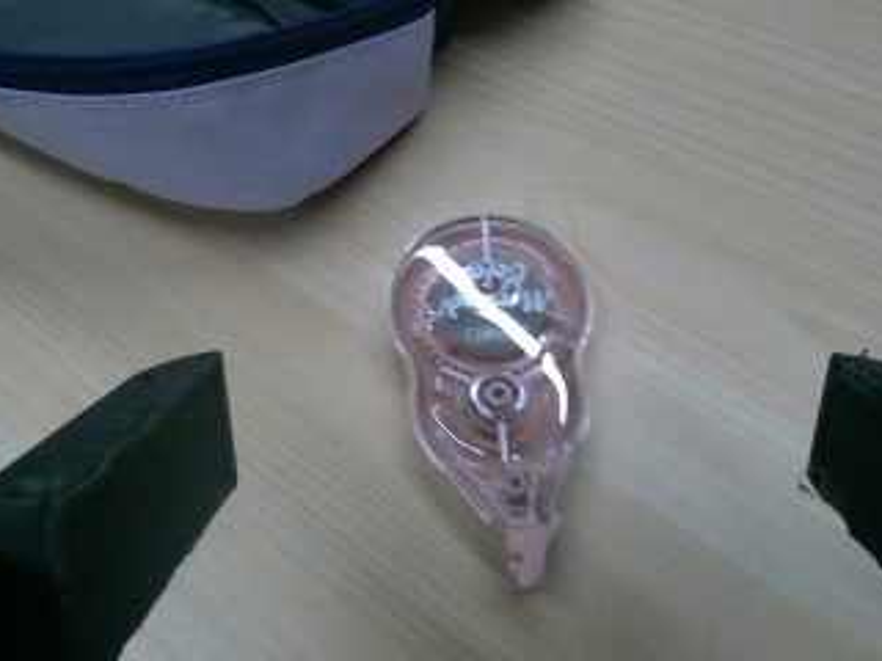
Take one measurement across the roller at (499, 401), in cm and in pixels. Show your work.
Physical span ~ 4.1 cm
Opposite edges: (414, 421), (584, 383)
Apparent span = sqrt((584 - 414)**2 + (421 - 383)**2) = 174 px
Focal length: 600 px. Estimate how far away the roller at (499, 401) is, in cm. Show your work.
Depth = focal length * physical span / apparent span = 600 * 4.1 / 174 = 14.1 cm
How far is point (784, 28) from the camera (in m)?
0.23
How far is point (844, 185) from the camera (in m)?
0.19
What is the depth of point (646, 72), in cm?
21.5
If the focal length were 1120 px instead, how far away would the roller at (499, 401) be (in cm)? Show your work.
Depth = focal length * physical span / apparent span = 1120 * 4.1 / 174 = 26.4 cm
